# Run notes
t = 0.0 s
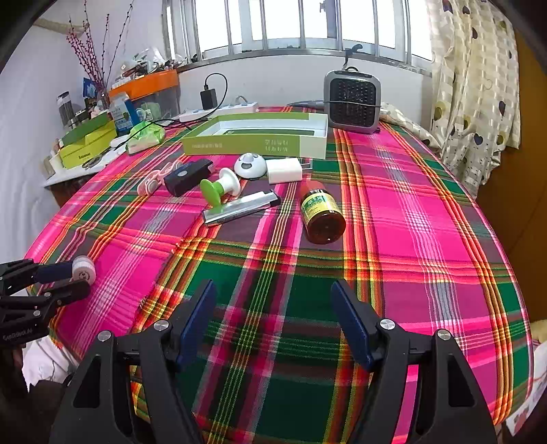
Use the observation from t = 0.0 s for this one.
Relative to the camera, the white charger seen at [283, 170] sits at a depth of 22.9 centimeters.
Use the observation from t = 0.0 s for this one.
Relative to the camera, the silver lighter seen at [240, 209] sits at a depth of 19.9 centimeters.
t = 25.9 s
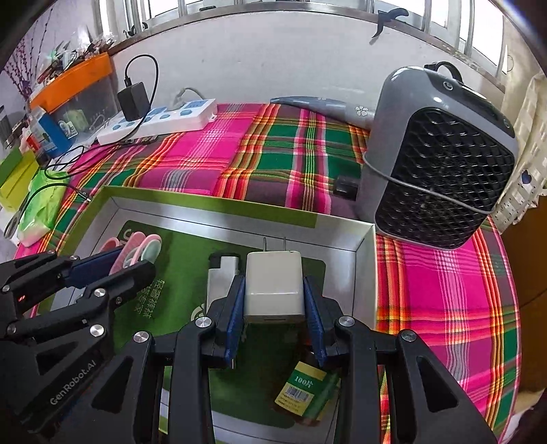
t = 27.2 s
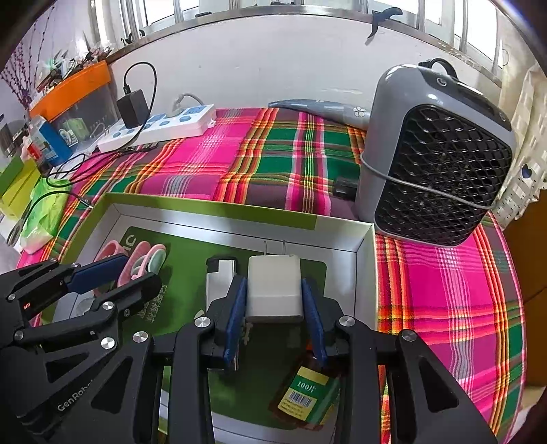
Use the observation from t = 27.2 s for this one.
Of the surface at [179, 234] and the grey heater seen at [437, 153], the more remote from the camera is the surface at [179, 234].
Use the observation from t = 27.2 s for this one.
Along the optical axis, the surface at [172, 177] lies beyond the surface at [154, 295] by 8.6 centimeters.
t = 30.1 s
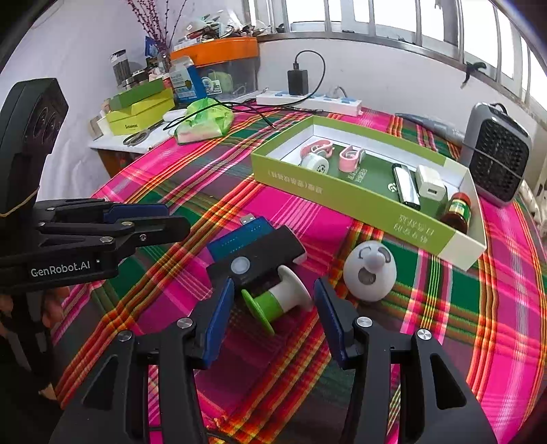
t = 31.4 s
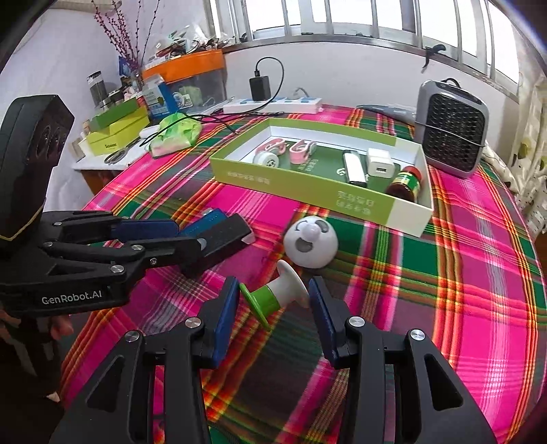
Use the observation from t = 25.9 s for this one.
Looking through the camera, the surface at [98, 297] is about 7.5 centimeters away.
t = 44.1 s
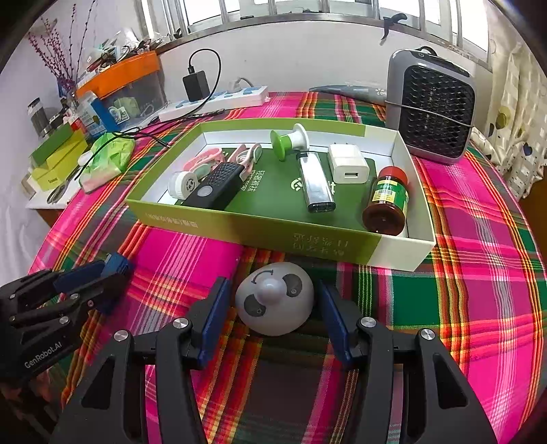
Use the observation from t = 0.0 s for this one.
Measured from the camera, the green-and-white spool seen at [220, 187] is 20.4 centimeters away.
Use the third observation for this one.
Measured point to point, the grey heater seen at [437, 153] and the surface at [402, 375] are 10.9 centimeters apart.
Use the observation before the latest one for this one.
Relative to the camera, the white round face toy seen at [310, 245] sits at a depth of 14.9 centimeters.
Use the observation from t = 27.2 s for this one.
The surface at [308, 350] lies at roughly 9.2 centimeters from the camera.
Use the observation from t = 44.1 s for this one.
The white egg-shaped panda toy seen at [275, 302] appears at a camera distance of 10.2 centimeters.
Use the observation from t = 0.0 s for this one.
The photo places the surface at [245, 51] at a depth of 58.3 centimeters.
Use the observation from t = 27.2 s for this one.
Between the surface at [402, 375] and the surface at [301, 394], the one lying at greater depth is the surface at [301, 394].
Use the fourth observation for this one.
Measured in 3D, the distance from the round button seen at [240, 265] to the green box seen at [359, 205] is 10.7 centimeters.
